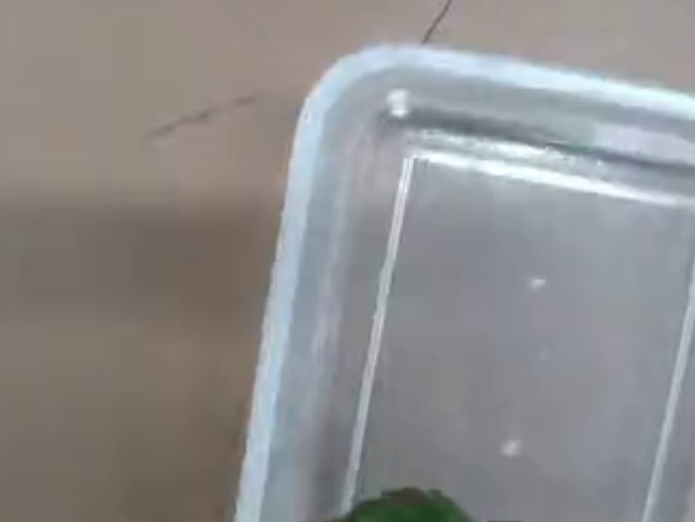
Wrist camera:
The image puts the spot at <243, 308> at a depth of 24.3cm.
From the viewpoint of this photo, the spot at <347, 382> is 24.0cm away.
The distance from the camera to the spot at <299, 475> is 24.1cm.
Along the camera's viewing axis, the spot at <126, 46> is 23.7cm out.
